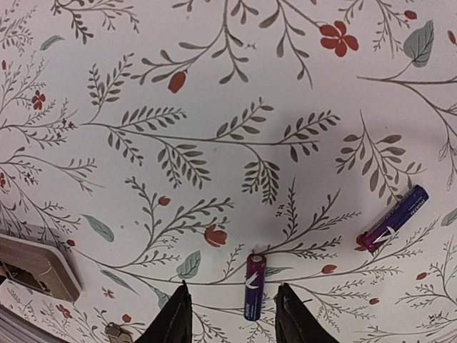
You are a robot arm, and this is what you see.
How far does the arm still need to advance before the fingertips are even with the dark purple battery near <255, 266> in mm?
21 mm
Need to know: does aligning with the dark purple battery near <255, 266> require a leftward move of the jaws?
(A) Yes
(B) No
B
